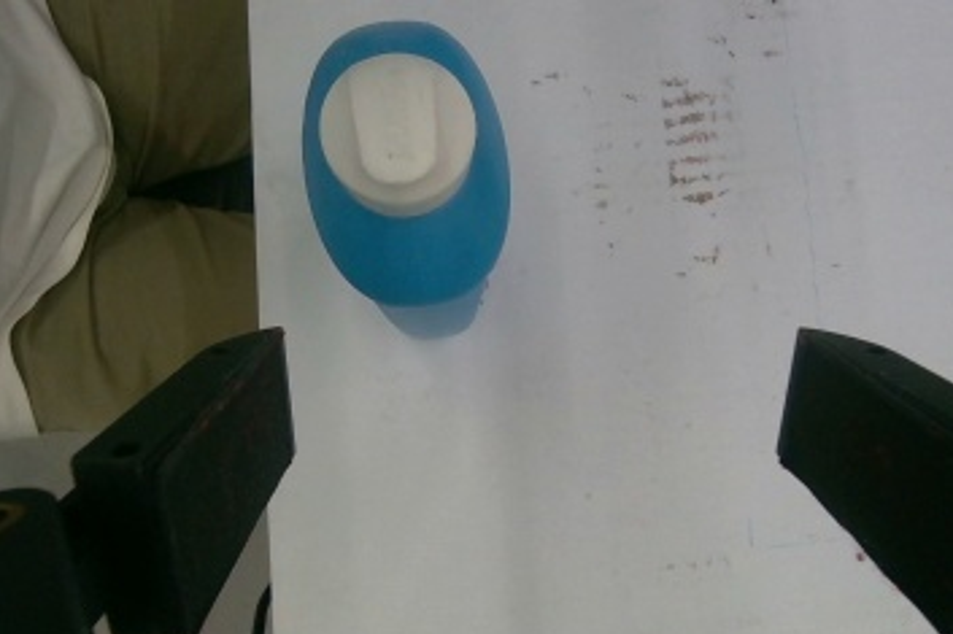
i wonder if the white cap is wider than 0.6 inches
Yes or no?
yes
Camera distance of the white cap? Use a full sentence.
The distance from the camera to the white cap comes out to 4.5 inches.
